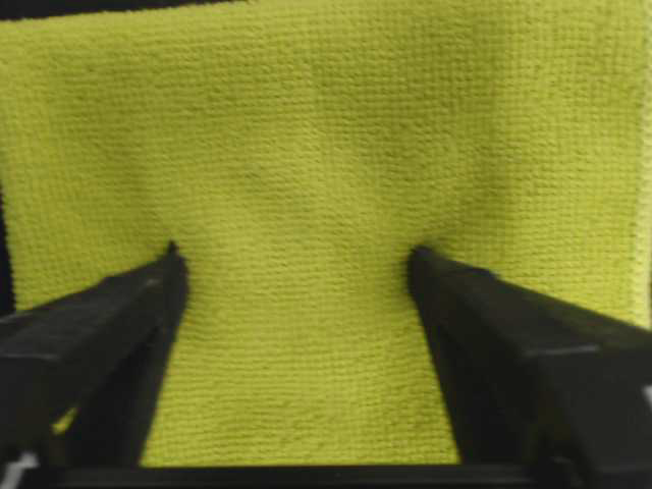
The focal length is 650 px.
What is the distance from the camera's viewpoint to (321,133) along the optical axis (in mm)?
149

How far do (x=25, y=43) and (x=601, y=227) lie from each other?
14.0cm

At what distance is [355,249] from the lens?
15.4cm

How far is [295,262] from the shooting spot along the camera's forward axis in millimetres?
154

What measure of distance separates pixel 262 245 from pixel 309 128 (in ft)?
0.096

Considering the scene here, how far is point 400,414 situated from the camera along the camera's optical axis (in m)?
0.153

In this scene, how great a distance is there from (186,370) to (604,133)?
11.3 centimetres

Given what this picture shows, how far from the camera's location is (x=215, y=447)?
0.159m

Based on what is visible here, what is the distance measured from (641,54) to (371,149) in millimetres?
64

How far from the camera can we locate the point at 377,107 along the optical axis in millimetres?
147

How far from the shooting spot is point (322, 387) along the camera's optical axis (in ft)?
0.519

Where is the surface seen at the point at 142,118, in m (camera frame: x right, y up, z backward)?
(-0.040, 0.028, -0.150)

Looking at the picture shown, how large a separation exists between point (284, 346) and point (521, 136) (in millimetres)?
74

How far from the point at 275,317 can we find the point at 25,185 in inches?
2.64

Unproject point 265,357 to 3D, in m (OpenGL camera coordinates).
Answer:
(-0.012, -0.028, -0.158)

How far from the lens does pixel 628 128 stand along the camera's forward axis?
5.86 inches

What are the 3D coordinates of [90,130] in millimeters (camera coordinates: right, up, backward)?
(-53, 26, -152)

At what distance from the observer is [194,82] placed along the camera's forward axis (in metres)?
0.146
